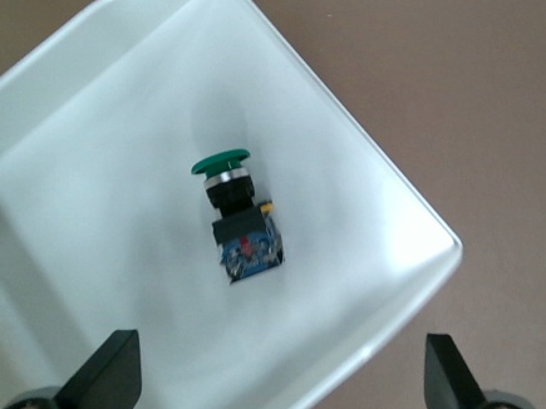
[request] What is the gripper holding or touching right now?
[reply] Nothing; it's open and empty.
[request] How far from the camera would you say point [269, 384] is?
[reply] About 329mm from the camera.
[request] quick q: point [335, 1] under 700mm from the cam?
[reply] yes
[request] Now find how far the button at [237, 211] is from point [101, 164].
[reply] Roughly 119mm.
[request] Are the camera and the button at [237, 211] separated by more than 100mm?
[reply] yes
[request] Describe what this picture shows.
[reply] A push-button switch with a green cap lies in a white tray on a brown surface, with two dark gripper fingers at the bottom edge of the view.
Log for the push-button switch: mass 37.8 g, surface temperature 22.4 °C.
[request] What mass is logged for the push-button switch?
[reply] The logged mass is 37.8 g.
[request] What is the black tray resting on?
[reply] The tray is white; it's on a brown surface.
